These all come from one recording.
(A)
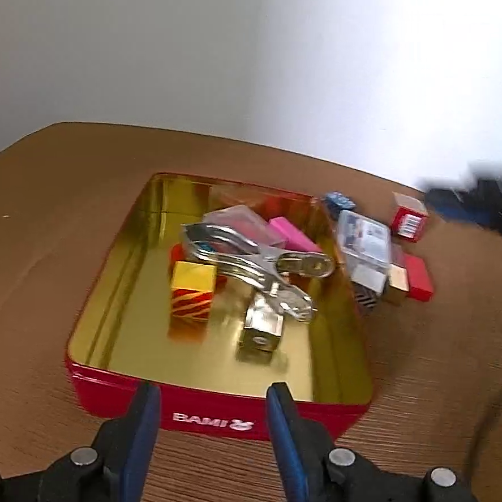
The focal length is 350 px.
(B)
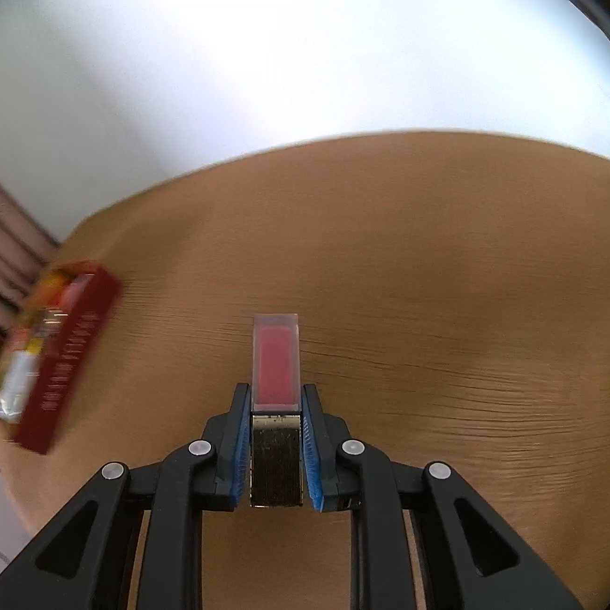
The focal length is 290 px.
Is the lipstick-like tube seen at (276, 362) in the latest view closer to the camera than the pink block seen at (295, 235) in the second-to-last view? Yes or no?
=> yes
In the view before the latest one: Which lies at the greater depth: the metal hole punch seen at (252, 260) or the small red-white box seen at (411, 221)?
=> small red-white box
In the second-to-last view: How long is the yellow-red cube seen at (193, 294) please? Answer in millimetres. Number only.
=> 49
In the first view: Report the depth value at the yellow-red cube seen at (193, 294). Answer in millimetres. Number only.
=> 260
